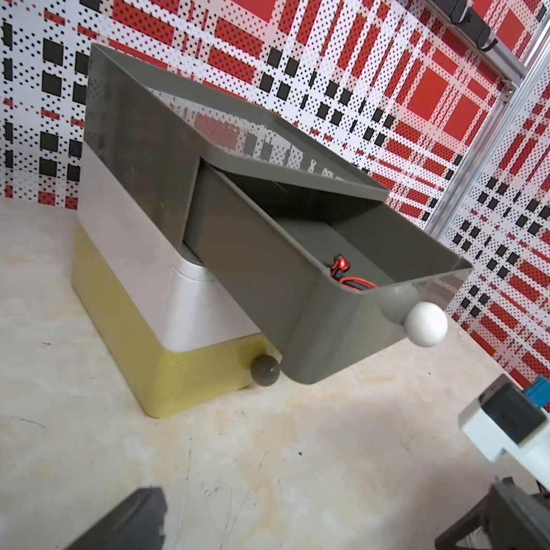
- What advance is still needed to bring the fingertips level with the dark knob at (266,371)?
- I'd say 21 centimeters.
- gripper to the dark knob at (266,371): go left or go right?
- Left!
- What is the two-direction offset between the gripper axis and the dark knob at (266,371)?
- The gripper should go 6 centimeters left and 12 centimeters down.
